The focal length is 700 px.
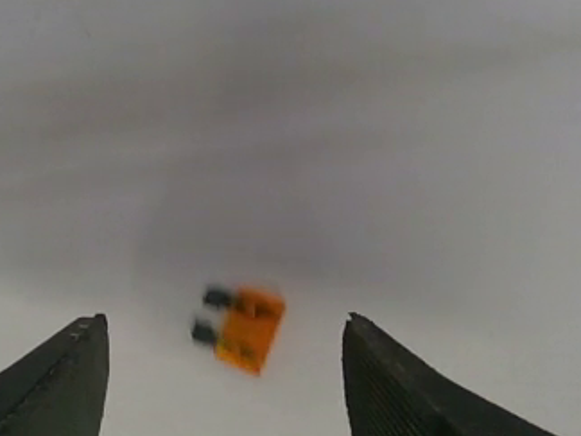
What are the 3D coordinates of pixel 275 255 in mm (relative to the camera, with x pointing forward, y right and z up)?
(166, -4, -9)

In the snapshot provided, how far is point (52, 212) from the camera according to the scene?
0.529 ft

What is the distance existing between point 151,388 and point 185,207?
4.5 centimetres

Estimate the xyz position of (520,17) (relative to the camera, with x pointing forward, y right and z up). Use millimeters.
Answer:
(163, 51, 45)

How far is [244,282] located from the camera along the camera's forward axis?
6.54 inches

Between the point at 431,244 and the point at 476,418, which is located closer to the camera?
the point at 476,418

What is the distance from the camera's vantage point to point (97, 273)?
0.537 feet

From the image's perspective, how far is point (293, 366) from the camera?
169 millimetres

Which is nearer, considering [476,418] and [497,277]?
[476,418]

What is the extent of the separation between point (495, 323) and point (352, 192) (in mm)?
47

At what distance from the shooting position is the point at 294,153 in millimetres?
163

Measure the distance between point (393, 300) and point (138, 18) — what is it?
0.288 feet

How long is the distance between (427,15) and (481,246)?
54 mm

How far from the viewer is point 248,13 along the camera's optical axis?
0.16 m

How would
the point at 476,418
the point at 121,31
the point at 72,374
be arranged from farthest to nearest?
the point at 121,31 > the point at 72,374 > the point at 476,418

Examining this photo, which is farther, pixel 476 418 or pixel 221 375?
pixel 221 375

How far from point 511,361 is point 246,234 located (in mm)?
71

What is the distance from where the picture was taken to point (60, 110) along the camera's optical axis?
0.520ft

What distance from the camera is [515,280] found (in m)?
0.17

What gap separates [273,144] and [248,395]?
61mm

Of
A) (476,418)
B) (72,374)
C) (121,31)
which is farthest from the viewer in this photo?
(121,31)

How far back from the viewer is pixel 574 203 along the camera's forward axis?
169 mm

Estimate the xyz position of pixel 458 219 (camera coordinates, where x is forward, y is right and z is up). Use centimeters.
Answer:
(16.7, 3.9, -0.1)
